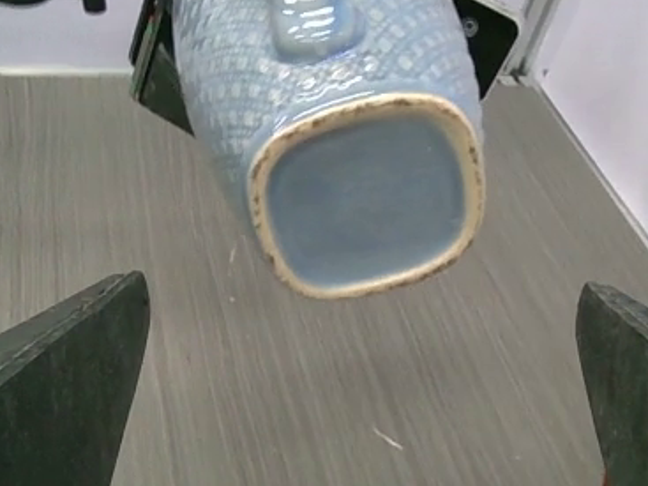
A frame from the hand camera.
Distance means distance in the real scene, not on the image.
distance between the spot at pixel [80, 341] and the spot at pixel [60, 9]: 75.6cm.
the spot at pixel [357, 258]/the spot at pixel [80, 341] farther from lens: The spot at pixel [357, 258].
the spot at pixel [583, 129]/the spot at pixel [482, 34] closer to camera: The spot at pixel [482, 34].
measured distance the spot at pixel [357, 258] to the spot at pixel [482, 34]: 20.2cm.
Distance (the spot at pixel [43, 292], the spot at pixel [583, 129]): 60.5cm.
the spot at pixel [36, 384] camera range: 10.6cm.
the spot at pixel [60, 9] range from camera: 79.4cm.
